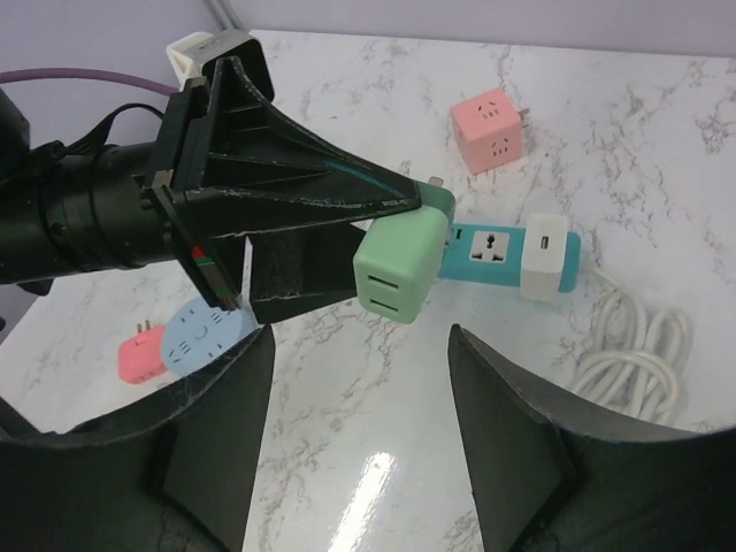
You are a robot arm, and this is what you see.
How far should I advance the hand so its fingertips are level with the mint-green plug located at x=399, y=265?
1in
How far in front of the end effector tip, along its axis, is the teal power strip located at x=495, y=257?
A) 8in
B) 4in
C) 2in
A)
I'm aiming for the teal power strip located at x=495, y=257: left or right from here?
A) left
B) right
B)
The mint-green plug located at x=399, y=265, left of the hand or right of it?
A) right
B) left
A)
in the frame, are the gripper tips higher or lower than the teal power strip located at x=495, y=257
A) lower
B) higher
A)
